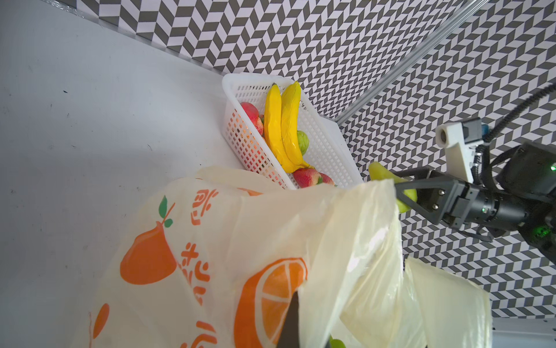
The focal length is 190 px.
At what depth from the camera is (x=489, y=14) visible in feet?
1.99

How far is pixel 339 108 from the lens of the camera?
34.28 inches

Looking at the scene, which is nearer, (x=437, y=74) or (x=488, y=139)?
(x=488, y=139)

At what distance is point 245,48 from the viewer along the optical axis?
1.583 ft

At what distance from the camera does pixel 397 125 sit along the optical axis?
0.79 m

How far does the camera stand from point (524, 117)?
22.68 inches

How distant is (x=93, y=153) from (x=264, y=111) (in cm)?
28.4

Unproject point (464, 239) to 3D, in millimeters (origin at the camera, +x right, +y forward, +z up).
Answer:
(584, 692, -159)

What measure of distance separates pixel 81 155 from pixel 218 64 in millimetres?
363

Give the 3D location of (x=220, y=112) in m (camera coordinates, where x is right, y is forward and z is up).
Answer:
(-0.176, 0.439, 0.164)

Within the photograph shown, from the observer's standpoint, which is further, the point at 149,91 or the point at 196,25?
the point at 196,25

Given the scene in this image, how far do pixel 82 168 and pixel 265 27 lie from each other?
440mm

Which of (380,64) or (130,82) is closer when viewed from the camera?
(130,82)

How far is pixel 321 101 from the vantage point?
0.78 m

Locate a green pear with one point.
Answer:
[382,173]

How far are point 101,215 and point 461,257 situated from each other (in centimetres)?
96.4

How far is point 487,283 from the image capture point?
661 mm

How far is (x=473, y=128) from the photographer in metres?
0.27
